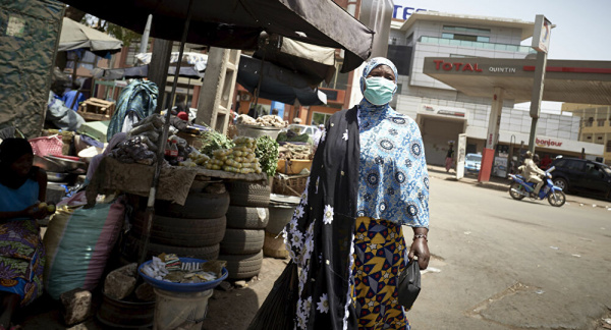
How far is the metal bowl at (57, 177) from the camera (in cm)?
574.6
